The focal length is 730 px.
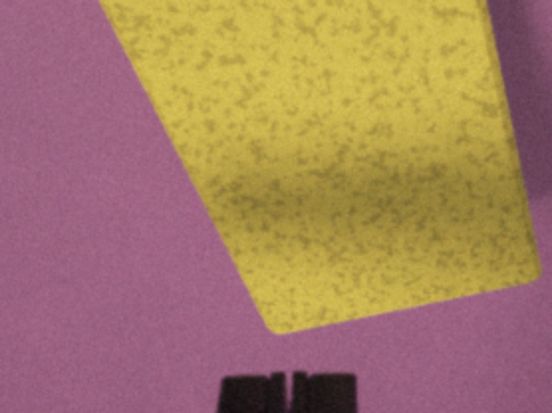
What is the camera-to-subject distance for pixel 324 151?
163 mm

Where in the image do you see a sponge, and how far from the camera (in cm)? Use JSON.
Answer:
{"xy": [326, 66], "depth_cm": 14.9}

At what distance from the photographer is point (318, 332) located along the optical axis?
0.263 meters

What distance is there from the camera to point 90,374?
0.935 ft

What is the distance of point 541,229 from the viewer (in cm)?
22.5

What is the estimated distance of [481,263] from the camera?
180 millimetres
